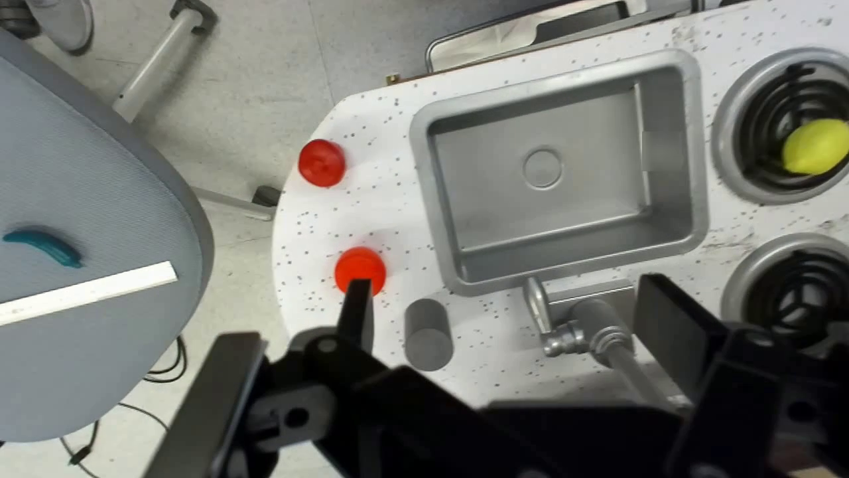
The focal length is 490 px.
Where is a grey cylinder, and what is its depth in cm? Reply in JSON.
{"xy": [428, 334], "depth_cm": 41.9}
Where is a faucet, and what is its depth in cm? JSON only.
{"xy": [600, 328], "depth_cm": 41.0}
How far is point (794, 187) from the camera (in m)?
0.43
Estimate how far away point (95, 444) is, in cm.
118.4
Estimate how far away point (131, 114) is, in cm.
83.0
